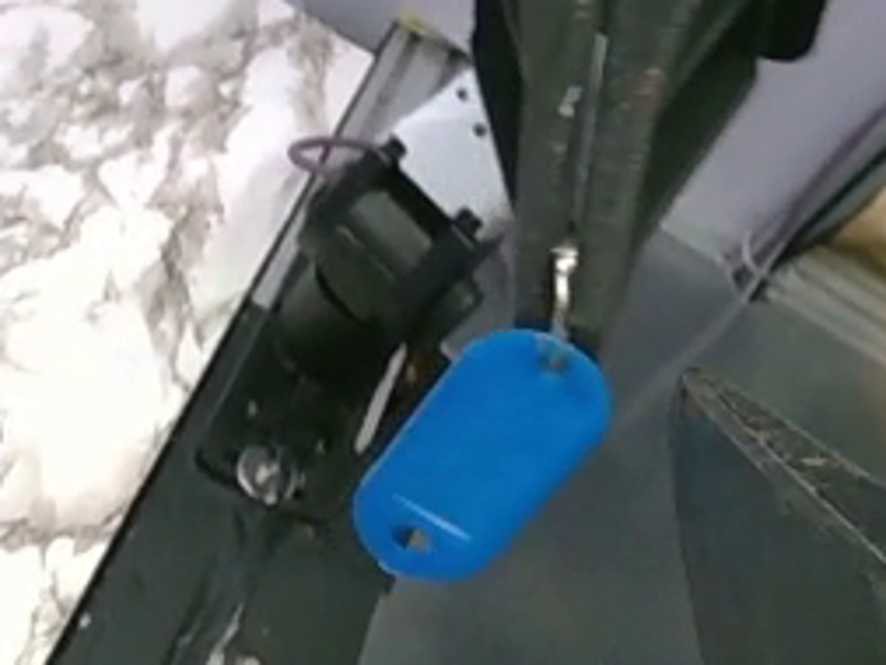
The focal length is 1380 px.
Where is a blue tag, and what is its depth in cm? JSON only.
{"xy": [513, 414], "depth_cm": 18.6}
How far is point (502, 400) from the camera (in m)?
0.185
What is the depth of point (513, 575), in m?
0.700
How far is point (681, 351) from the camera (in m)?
0.870
